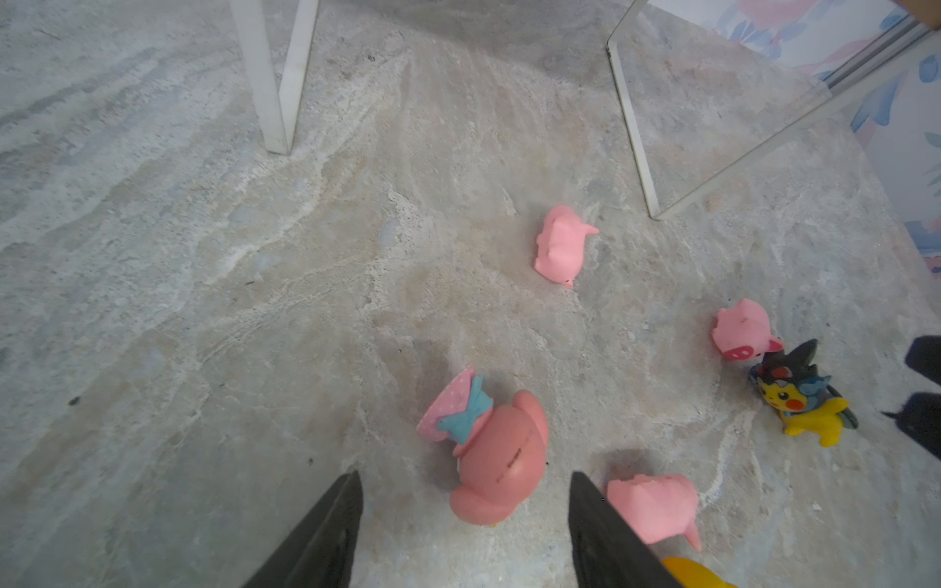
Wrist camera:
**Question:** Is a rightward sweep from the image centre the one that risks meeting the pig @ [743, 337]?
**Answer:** yes

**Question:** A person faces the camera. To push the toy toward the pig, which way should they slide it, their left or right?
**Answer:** left

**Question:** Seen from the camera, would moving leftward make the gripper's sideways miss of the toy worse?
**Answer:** yes

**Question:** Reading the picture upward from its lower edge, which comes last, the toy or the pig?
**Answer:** the toy

